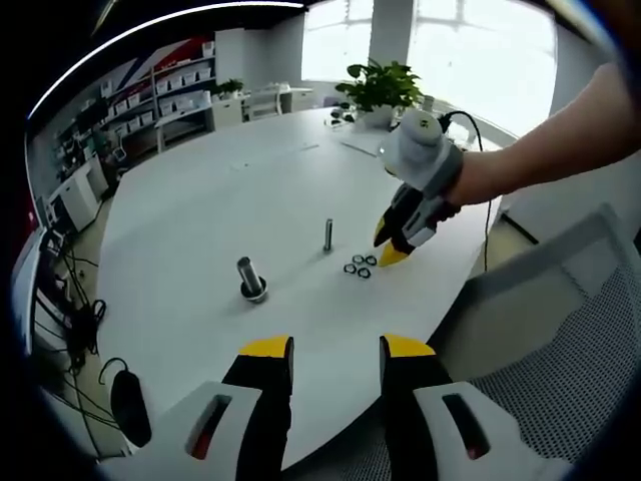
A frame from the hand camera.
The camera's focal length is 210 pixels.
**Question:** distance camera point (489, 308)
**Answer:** 248 millimeters

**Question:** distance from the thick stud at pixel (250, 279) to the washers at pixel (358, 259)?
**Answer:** 163 millimeters

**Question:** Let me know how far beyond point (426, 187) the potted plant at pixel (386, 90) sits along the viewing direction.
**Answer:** 546 millimeters

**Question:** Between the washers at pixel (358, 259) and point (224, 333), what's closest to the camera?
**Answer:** point (224, 333)

